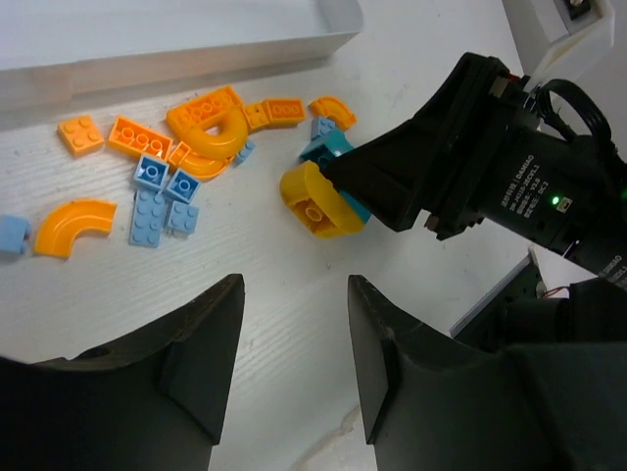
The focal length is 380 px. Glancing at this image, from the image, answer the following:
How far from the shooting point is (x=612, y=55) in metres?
0.50

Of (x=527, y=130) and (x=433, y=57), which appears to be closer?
(x=527, y=130)

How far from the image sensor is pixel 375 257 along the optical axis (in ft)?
1.08

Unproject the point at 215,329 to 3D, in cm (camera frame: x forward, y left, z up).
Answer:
(10.8, 2.8, -2.5)

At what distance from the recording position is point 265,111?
0.27m

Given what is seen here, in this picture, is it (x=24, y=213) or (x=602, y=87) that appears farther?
(x=602, y=87)

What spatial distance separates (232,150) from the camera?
247 millimetres

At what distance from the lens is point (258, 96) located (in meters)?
0.28

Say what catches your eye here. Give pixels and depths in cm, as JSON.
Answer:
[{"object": "tray wall", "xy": [196, 59], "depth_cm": 22.4}]

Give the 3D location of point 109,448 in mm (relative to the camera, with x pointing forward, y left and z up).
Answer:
(59, 32, -32)

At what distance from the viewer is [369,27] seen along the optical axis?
1.183 feet

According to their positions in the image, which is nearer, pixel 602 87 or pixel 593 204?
pixel 593 204

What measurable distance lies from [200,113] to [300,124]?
8.5 cm

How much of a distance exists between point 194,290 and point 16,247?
9.1 cm

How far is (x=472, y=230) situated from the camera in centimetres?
42.4

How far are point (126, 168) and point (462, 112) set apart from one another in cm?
18.8

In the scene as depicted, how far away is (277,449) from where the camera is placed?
253mm

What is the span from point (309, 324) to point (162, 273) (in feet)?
0.36
